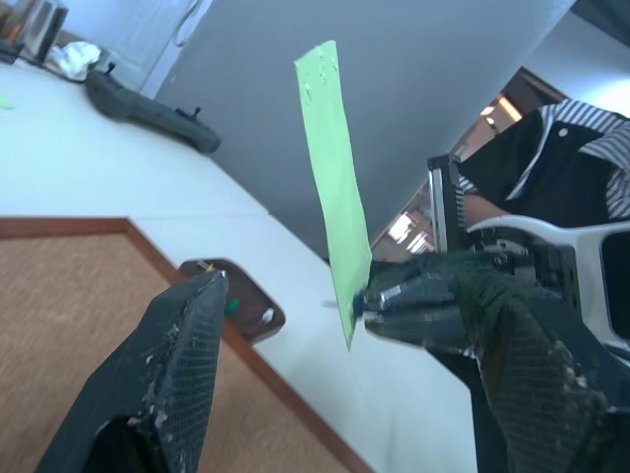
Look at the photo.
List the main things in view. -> Green strip, cork board, small dark tray, white table, gripper jaws, another gripper-like device, person in dark top with striped sleeve
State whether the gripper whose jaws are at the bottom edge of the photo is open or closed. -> Open
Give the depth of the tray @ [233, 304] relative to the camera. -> About 0.33 meters
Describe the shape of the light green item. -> It is a long, thin, flat strip.
